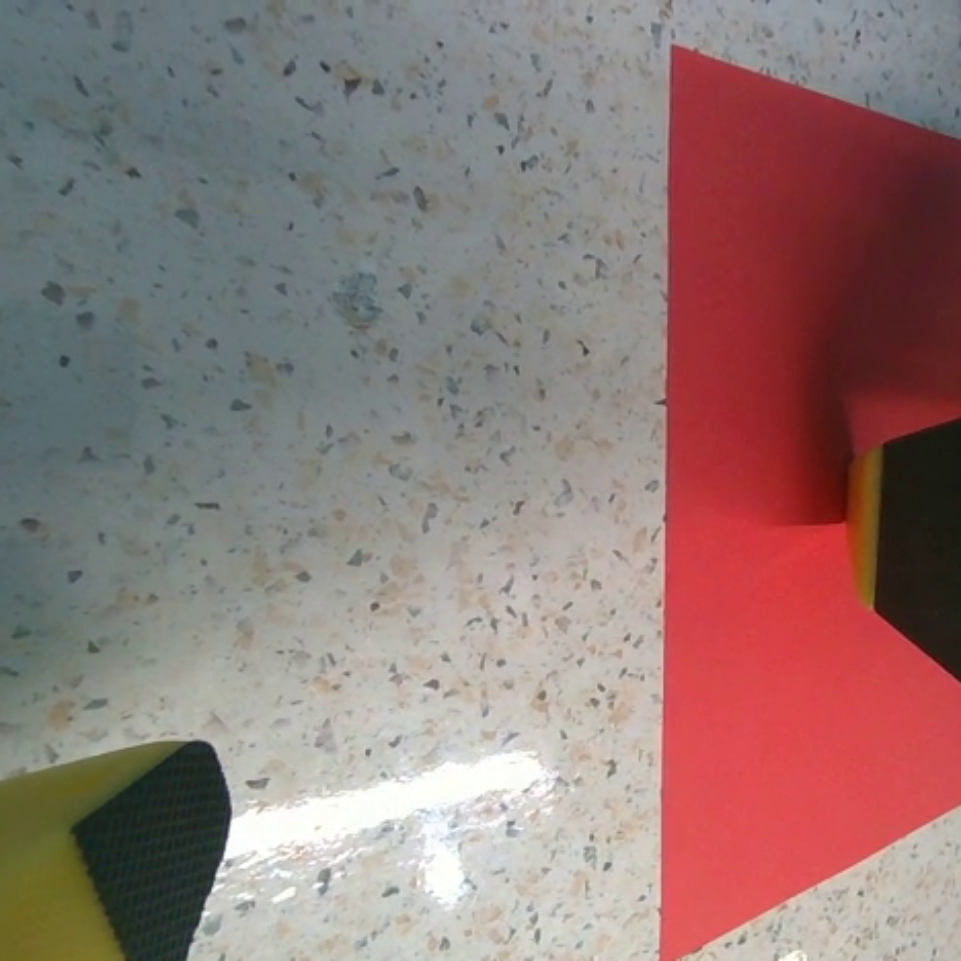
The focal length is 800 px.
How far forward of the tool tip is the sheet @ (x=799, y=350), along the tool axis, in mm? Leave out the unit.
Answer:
113
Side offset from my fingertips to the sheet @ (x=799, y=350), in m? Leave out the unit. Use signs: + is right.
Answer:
+0.044
